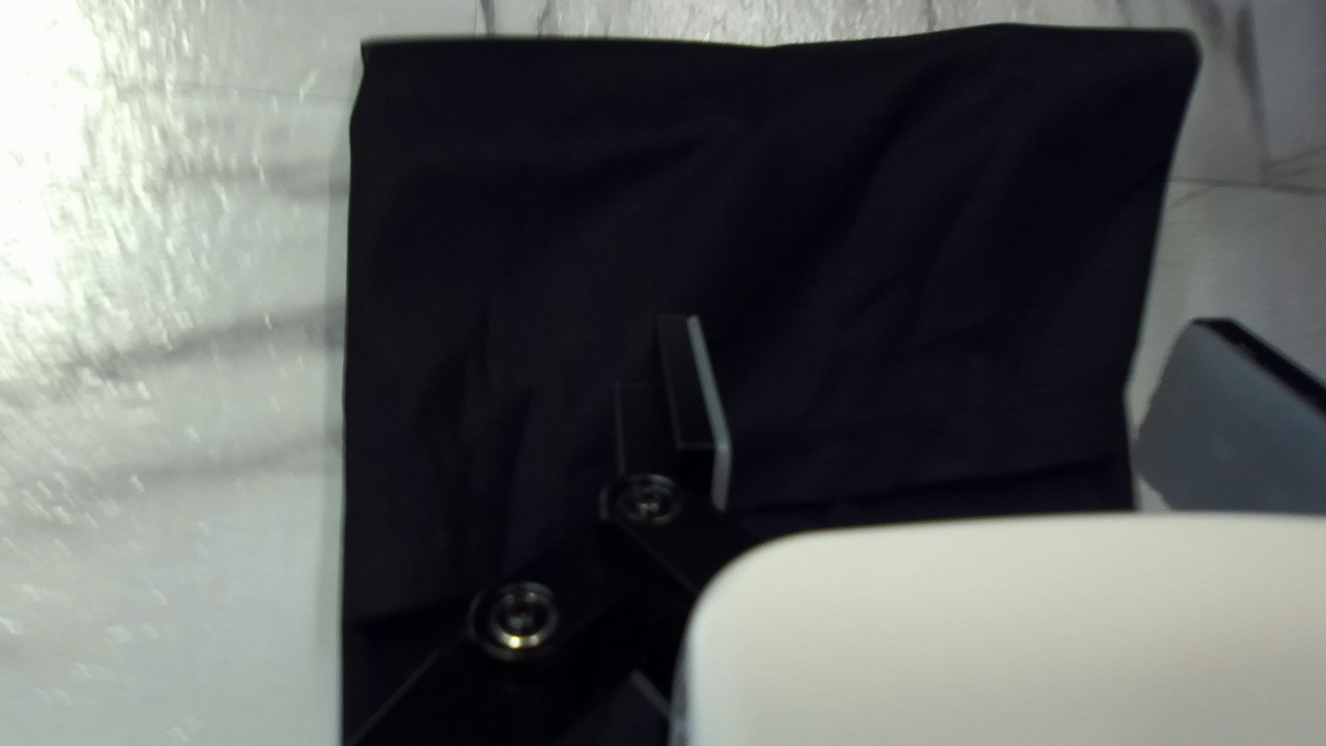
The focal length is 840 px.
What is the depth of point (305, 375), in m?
0.254
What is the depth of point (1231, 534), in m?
0.080
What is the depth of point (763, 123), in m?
0.261
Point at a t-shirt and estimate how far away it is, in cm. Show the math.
Position in the image: (792, 194)
Opposite edges: (347, 343), (1139, 321)
Size in the image = √((1139 - 347)² + (343 - 321)²) = 792 px
Actual size ≈ 25.1 cm
Depth = focal length × actual size / size in the image = 840 × 25.1 / 792 = 26.6 cm
